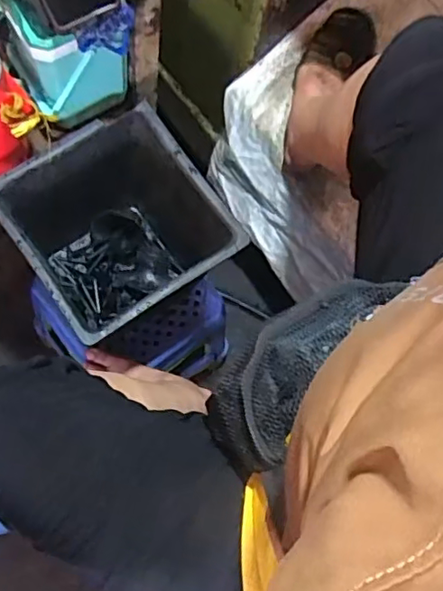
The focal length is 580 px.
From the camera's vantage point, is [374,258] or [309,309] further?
[374,258]

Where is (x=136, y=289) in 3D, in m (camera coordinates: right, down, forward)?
(-0.127, -0.006, 0.848)

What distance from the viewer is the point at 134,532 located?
1.385 feet

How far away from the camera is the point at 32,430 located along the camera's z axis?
1.454 ft

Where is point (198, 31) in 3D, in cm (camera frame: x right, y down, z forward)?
(-4.9, -47.0, 111.3)

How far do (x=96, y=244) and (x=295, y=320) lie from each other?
54.5 cm

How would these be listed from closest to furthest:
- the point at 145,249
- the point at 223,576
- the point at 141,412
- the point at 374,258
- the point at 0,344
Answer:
the point at 223,576, the point at 141,412, the point at 374,258, the point at 145,249, the point at 0,344

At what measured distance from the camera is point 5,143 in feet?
2.41

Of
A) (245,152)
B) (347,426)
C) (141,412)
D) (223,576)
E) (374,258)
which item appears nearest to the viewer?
(347,426)

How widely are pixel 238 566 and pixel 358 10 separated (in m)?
0.91

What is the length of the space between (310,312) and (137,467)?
180 millimetres

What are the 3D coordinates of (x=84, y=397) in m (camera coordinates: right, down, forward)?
(-0.122, 0.091, 0.493)

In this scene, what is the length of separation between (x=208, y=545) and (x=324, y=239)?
642mm

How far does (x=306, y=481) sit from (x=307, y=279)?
0.87 m

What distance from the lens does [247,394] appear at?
0.42 metres

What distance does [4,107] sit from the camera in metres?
0.69

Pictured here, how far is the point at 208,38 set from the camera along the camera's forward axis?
110.2 cm

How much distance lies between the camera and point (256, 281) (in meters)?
1.29

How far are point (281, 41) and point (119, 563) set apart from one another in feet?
2.82

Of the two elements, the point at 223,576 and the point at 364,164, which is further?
the point at 364,164

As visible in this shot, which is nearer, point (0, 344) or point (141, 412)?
point (141, 412)

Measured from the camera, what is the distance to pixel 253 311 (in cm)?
127.1

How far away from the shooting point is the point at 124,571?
412mm
